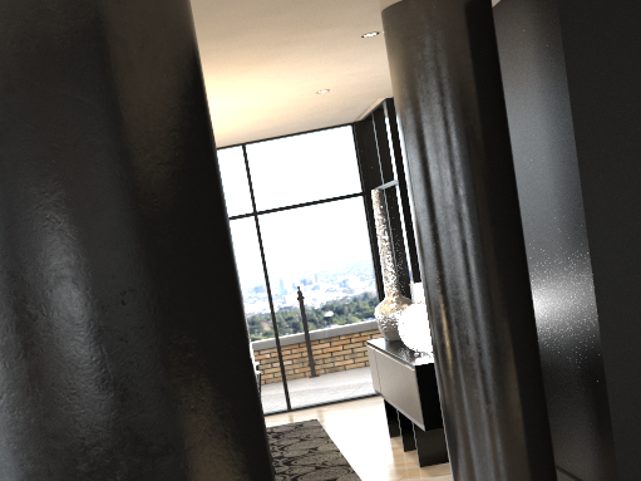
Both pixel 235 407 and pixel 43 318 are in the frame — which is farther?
pixel 235 407

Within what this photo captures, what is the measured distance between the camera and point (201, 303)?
7.48 ft

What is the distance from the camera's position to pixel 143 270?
2.18 m

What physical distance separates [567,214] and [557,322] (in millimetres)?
689

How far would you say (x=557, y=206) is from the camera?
584cm

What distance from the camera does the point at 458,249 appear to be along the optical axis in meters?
5.76

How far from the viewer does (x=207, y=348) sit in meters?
2.27

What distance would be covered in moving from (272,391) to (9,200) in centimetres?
939

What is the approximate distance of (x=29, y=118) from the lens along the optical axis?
209 centimetres

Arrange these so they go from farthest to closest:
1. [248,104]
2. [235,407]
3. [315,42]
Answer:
[248,104], [315,42], [235,407]

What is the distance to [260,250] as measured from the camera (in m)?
11.3

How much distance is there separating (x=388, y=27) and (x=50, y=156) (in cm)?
401

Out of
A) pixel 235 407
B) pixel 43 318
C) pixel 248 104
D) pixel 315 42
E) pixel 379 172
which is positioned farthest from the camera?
pixel 379 172

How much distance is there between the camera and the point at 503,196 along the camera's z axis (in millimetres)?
5799

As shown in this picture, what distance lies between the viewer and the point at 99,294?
2.12m

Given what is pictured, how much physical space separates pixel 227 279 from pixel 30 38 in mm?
629

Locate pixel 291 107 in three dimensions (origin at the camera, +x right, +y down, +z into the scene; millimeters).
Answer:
(-242, -1048, 9219)

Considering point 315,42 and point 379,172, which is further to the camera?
point 379,172

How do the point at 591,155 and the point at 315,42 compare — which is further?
the point at 315,42

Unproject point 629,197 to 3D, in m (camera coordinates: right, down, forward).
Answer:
(1.43, -0.18, 5.40)

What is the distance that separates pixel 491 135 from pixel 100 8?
3808mm

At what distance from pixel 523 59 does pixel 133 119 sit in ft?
13.7

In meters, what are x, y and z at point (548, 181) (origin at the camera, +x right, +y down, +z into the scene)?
(1.16, -0.29, 5.93)
